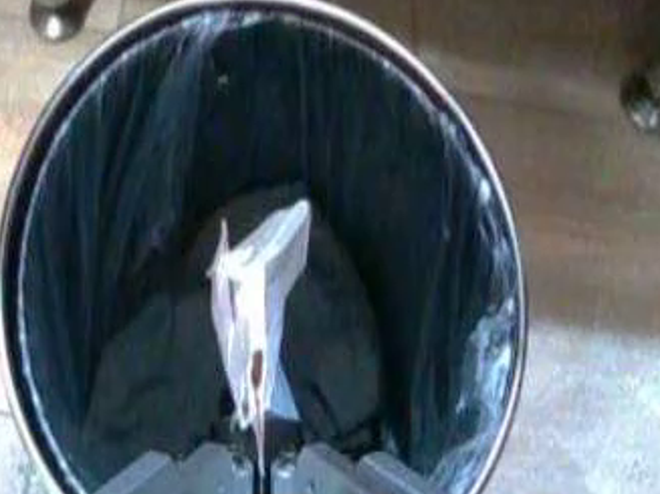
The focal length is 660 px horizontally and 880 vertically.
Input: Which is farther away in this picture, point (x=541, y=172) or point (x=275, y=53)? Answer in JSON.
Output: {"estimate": "point (x=541, y=172)"}
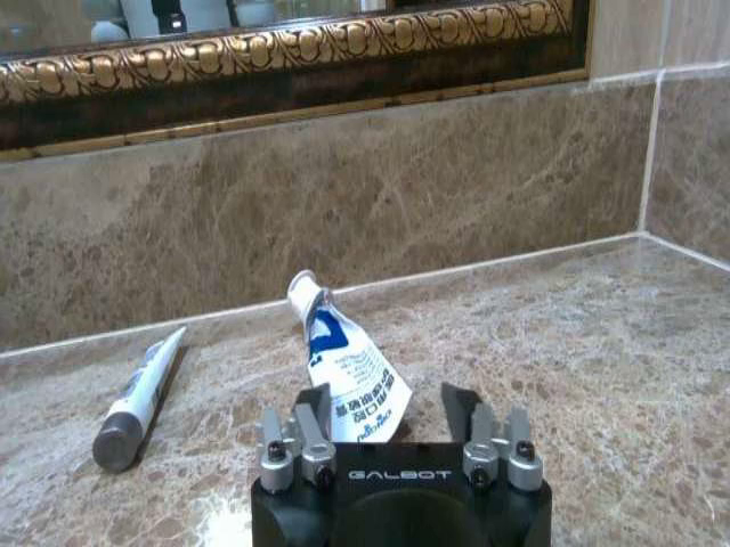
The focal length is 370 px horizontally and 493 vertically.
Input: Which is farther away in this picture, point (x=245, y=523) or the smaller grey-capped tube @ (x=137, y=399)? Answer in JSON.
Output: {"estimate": "smaller grey-capped tube @ (x=137, y=399)"}
